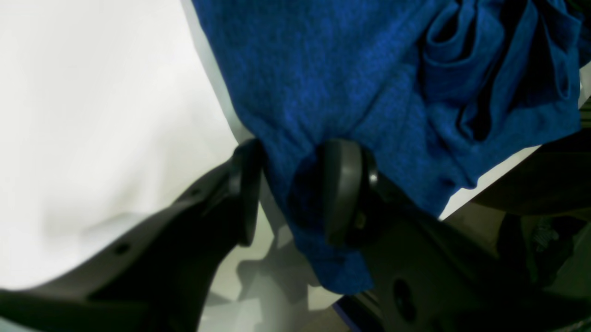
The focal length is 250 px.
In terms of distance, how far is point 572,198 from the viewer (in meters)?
0.531

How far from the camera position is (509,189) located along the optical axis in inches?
26.13

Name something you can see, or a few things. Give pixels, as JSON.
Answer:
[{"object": "T-shirt", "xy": [323, 68]}]

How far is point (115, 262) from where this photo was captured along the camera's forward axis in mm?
54

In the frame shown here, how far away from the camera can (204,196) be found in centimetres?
8.1

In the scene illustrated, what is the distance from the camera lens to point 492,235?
4.310 feet
